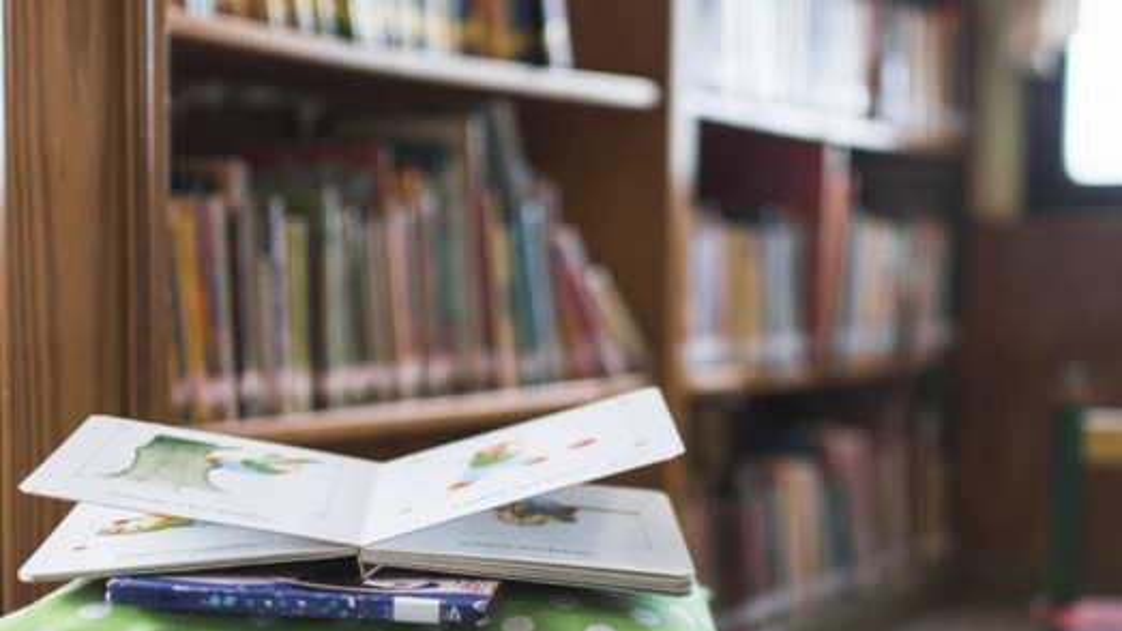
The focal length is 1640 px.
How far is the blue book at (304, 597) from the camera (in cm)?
89.4
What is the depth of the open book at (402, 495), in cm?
96.1
